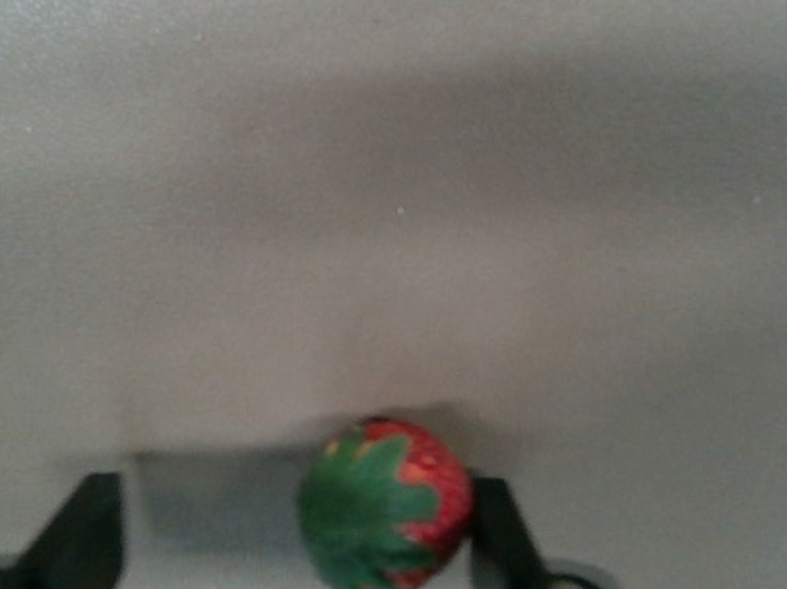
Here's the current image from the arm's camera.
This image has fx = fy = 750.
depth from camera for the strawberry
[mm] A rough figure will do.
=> Roughly 132mm from the viewpoint.
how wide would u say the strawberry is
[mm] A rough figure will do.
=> Best guess: 33mm.
